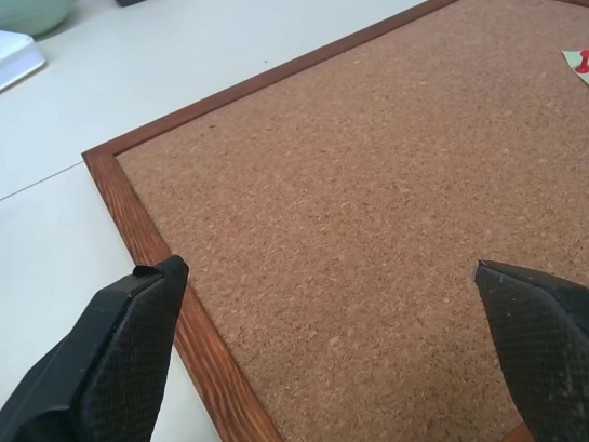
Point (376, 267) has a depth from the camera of 0.185 meters.
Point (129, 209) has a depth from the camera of 0.239 meters.
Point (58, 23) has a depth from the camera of 0.484 meters.
